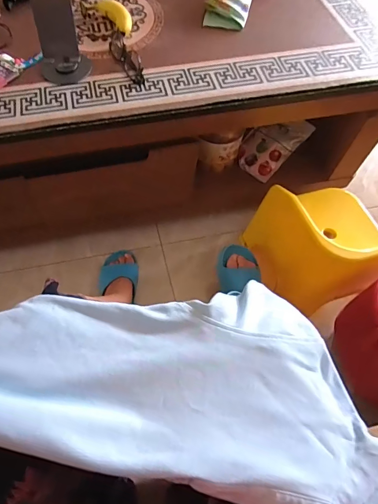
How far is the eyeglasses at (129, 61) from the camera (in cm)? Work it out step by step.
Edges: (111, 35), (144, 84)
Real size ≈ 11.8 cm
Size in pixels = sqrt((144 - 111)^2 + (84 - 35)^2) = 59 px
Focal length ≈ 350 px
Distance from the camera = focal length * real size / size in pixels = 350 * 11.8 / 59 = 70.0 cm
